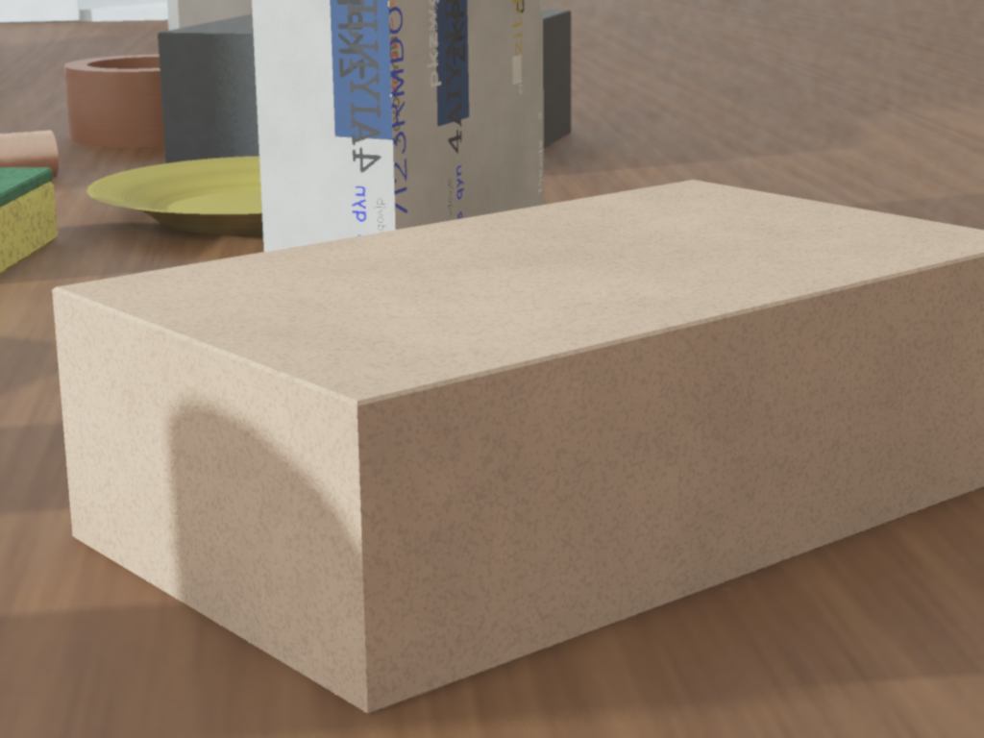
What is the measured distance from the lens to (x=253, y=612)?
402 millimetres

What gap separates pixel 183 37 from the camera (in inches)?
40.28

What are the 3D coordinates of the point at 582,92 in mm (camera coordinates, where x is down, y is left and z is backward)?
(-213, -70, -1371)

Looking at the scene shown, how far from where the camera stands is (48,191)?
0.84 metres

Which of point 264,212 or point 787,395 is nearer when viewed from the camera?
point 787,395

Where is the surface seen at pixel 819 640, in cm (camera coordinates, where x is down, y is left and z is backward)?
(6.2, -7.5, -40.4)

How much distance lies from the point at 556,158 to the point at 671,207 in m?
0.53

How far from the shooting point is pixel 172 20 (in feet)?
6.13

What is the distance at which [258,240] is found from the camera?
2.772 feet

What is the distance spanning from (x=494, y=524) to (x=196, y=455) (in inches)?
2.94

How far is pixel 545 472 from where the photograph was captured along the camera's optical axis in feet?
1.28

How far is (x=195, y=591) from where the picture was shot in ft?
1.38

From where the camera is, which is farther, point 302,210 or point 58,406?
point 302,210

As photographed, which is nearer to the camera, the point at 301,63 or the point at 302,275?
the point at 302,275

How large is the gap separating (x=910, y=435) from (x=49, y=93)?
1.07 metres

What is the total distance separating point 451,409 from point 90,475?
0.13m

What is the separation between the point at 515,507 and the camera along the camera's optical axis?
0.39 meters

